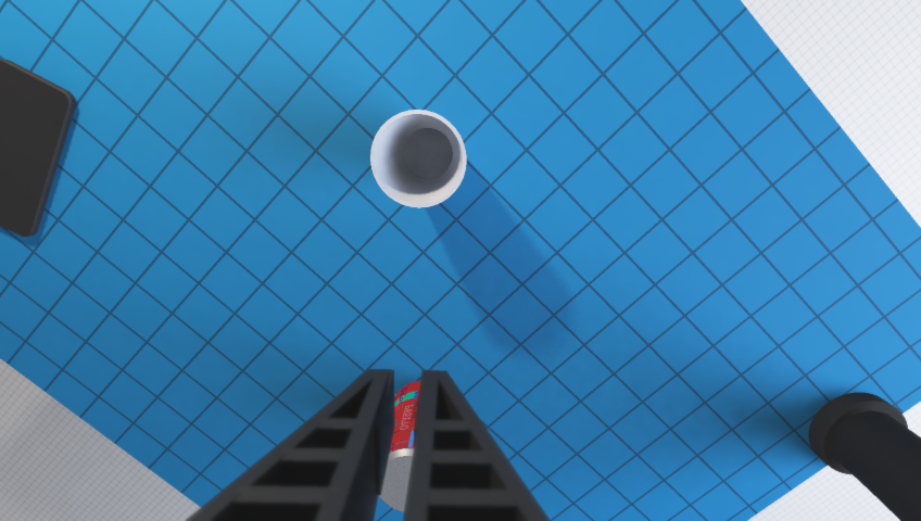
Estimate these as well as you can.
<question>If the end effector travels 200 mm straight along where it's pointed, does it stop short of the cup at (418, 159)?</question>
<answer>Yes.</answer>
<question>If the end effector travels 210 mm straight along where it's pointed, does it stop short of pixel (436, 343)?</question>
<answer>Yes.</answer>
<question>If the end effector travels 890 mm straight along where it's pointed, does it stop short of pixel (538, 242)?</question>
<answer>No.</answer>
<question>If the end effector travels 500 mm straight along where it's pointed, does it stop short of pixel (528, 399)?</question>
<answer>No.</answer>
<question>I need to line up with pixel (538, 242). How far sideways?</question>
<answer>Right by 91 mm.</answer>
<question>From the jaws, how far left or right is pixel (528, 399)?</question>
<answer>Right by 88 mm.</answer>
